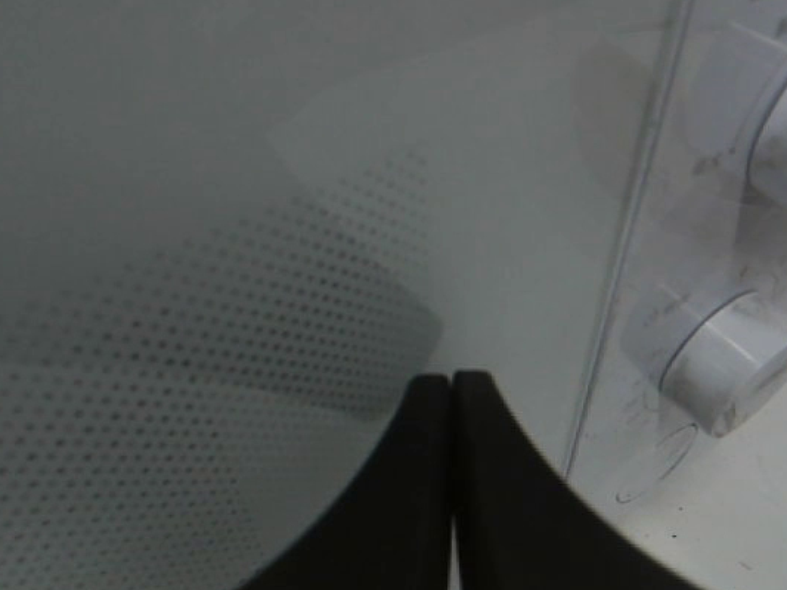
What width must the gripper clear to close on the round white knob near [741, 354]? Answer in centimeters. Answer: 3.4 centimeters.
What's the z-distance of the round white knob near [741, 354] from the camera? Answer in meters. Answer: 0.179 meters.
